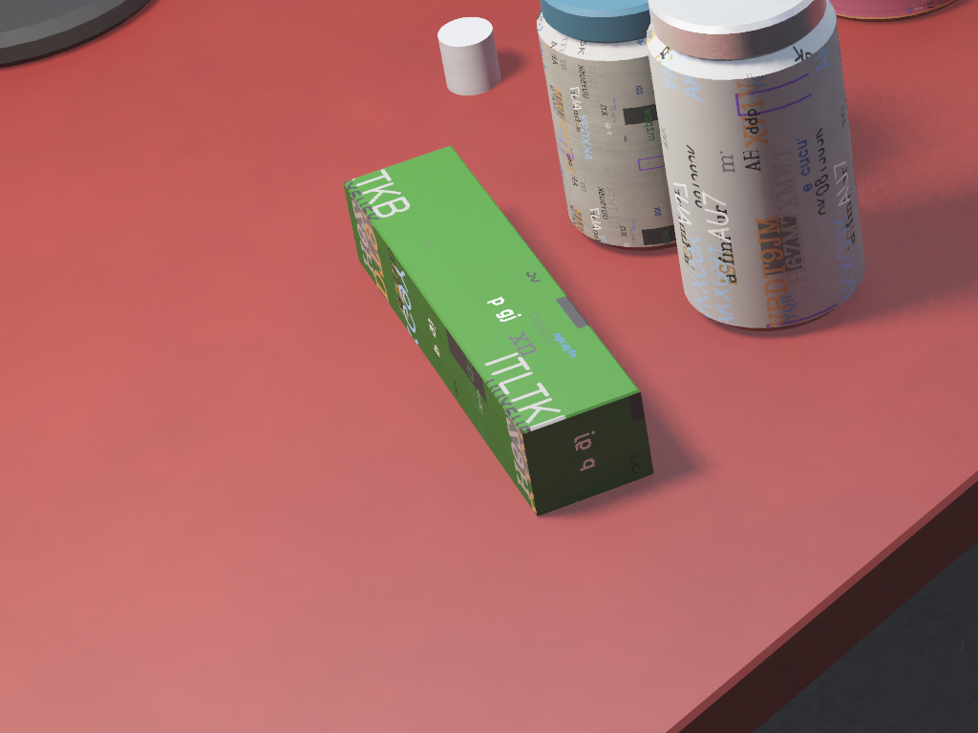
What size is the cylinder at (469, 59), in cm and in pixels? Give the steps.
Actual size ≈ 3.3 cm
Endpoints: (462, 18), (476, 94)
Apparent size = √((476 − 462)² + (94 − 18)²) = 77 px
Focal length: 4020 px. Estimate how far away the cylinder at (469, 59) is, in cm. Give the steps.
Distance from the camera = focal length × actual size ÷ apparent size = 4020 × 3.3 ÷ 77 = 172.3 cm
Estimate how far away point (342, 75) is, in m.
1.75
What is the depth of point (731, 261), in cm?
152.8
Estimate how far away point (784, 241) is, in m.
1.52
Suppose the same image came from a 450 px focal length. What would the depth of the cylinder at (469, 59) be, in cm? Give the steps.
Distance from the camera = focal length × actual size ÷ apparent size = 450 × 3.3 ÷ 77 = 19.3 cm
